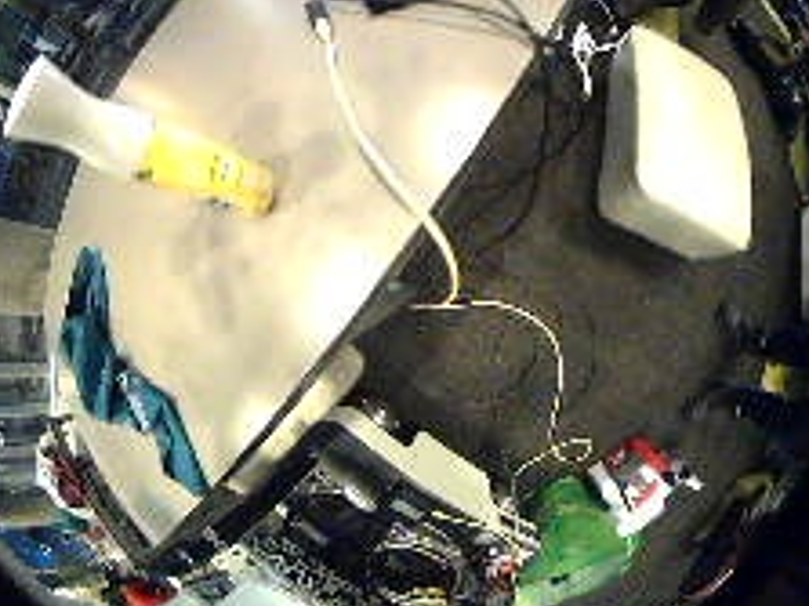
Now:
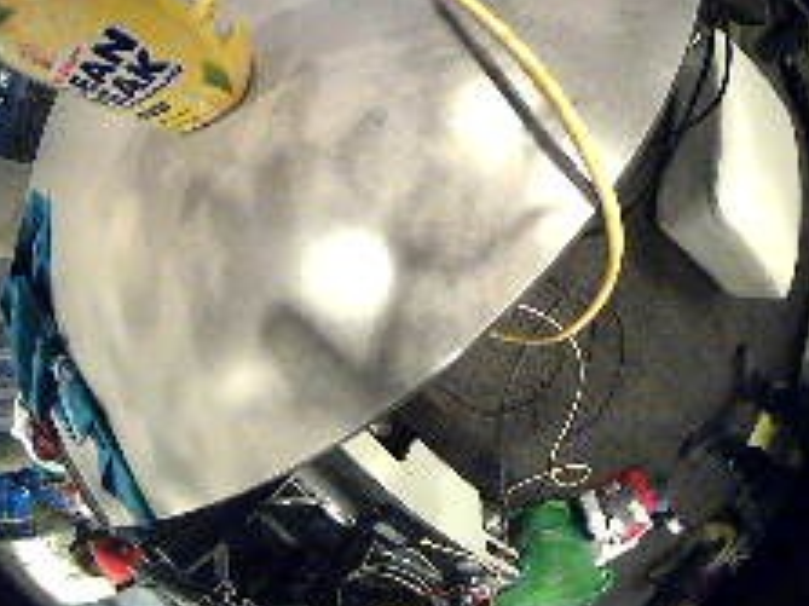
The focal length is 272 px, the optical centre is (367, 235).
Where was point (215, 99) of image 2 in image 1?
[260, 195]
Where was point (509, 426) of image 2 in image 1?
[502, 411]
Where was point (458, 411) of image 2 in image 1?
[454, 404]
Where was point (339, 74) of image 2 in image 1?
[314, 181]
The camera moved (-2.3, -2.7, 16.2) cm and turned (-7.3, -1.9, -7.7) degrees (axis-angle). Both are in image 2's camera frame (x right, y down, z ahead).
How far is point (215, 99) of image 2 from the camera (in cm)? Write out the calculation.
Same point in image 1: (260, 195)
Lens distortion: too large to triangulate
Depth by eye ~ 11.4 cm
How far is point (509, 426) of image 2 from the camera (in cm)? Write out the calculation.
Same point in image 1: (502, 411)
Lens distortion: too large to triangulate
Depth by eye ~ 65.3 cm
